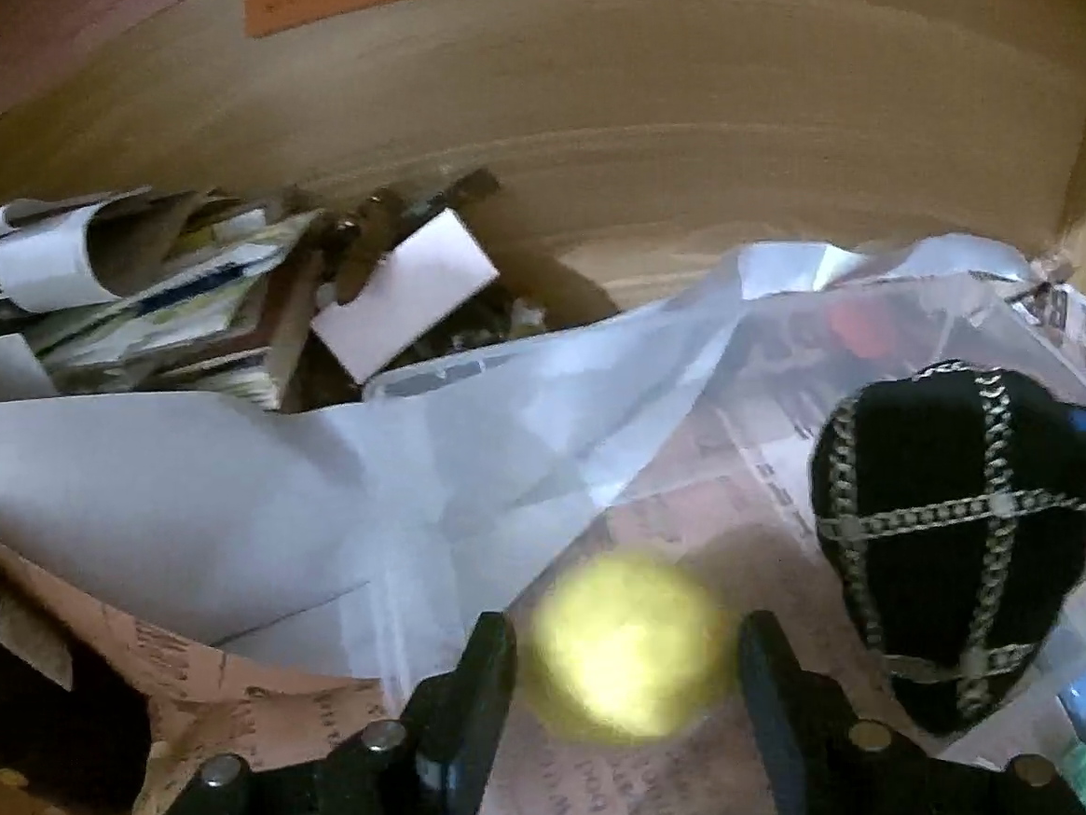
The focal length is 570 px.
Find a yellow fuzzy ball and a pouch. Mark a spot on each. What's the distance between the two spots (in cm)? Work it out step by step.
Yellow fuzzy ball: at (628, 657), depth ≈ 9.5 cm
Pouch: at (946, 541), depth ≈ 14.3 cm
Offset across the image ≈ 9.1 cm
Depth offset = 14.3 - 9.5 = 4.8 cm
Distance = √(offset across the image² + depth offset²) = √(9.1² + 4.8²) = 10.3 cm
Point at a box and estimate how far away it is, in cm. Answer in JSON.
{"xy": [405, 299], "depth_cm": 19.7}
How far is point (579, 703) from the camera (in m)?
0.096
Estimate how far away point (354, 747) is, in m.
0.072
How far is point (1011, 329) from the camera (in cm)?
19.9
